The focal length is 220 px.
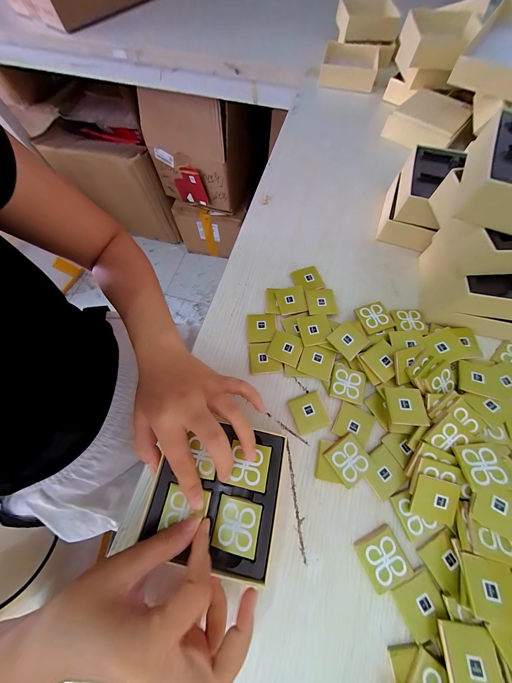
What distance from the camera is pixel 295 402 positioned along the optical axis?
0.774 ft

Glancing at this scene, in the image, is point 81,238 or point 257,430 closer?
point 257,430

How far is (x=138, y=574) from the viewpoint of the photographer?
0.485ft

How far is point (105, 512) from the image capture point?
0.31 m

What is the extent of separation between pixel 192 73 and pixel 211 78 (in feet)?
0.15

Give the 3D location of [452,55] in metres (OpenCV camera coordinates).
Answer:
(0.421, -0.614, 0.469)

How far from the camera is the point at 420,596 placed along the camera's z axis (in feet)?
0.59

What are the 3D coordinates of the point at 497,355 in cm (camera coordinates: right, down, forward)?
(27.9, 1.6, 25.3)

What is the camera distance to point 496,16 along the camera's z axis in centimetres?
33.1

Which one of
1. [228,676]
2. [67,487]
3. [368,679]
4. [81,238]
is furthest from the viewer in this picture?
[67,487]

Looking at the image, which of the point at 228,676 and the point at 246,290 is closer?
the point at 228,676

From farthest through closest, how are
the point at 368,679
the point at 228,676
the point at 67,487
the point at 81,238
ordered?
the point at 67,487 → the point at 81,238 → the point at 368,679 → the point at 228,676

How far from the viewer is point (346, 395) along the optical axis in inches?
9.22

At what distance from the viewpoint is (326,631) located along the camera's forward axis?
0.17m

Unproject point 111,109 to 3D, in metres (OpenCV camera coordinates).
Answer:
(-0.606, -0.971, 0.916)

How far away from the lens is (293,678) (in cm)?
16.5

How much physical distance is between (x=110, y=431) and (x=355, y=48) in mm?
900

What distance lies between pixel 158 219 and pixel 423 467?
4.187ft

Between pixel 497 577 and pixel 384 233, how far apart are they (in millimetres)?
361

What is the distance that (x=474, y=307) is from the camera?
0.23m

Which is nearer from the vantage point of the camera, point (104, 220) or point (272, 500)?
point (272, 500)

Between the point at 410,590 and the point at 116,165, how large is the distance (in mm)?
1339

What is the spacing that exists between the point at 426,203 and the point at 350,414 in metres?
0.26
